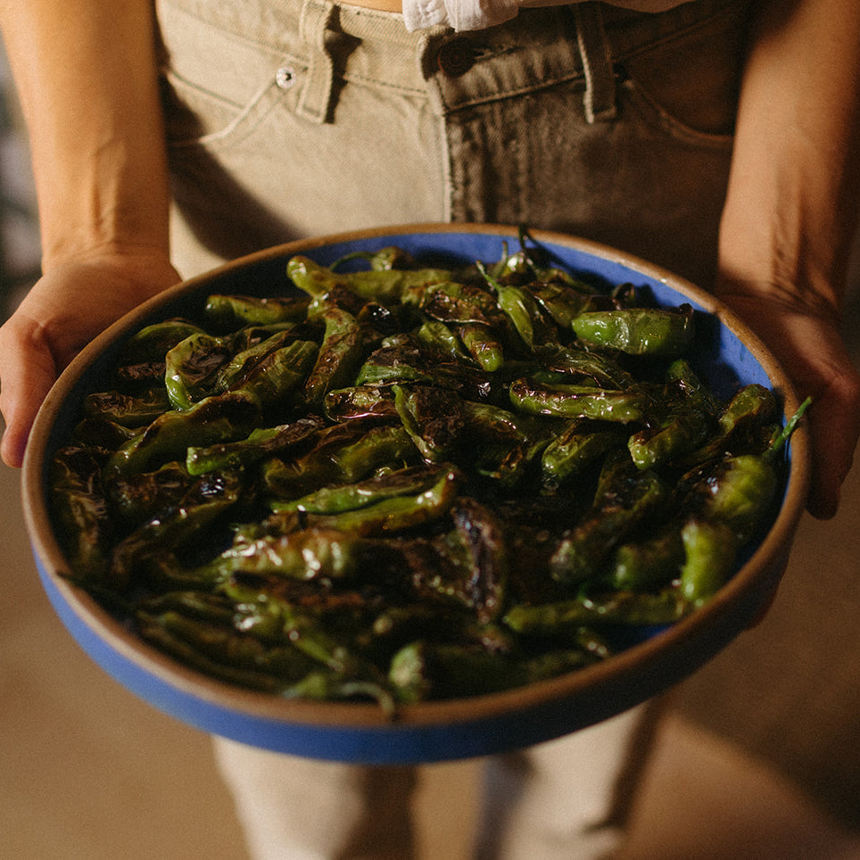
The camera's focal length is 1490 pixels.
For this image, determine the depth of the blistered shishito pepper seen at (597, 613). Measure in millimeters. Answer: ~571 millimetres.
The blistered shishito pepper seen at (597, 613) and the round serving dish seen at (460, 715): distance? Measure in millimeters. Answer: ~76 millimetres.
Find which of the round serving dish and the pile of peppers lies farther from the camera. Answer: The pile of peppers.
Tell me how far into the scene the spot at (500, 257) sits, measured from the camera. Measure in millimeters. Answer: ~741 millimetres.
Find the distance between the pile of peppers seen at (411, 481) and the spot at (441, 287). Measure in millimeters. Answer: ~129 millimetres.
